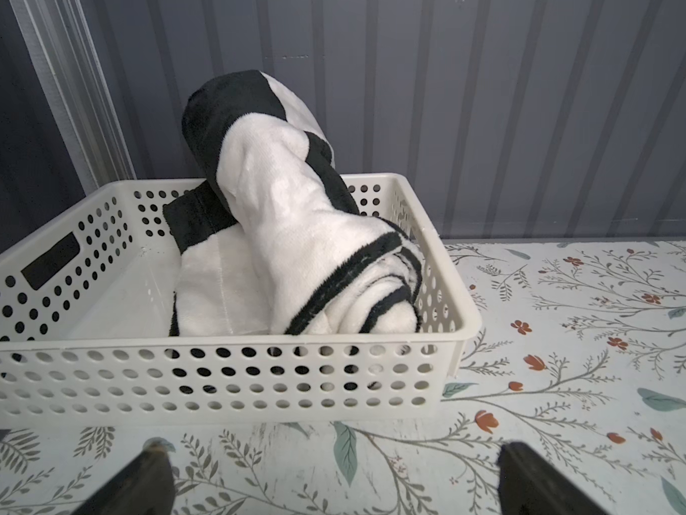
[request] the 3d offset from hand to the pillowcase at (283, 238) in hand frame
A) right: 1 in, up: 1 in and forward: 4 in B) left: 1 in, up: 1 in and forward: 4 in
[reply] B
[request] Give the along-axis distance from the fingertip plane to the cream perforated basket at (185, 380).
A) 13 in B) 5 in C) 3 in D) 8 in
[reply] C
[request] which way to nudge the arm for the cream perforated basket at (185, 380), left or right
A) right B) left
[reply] B
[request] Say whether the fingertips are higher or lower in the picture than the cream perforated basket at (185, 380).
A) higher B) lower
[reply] B
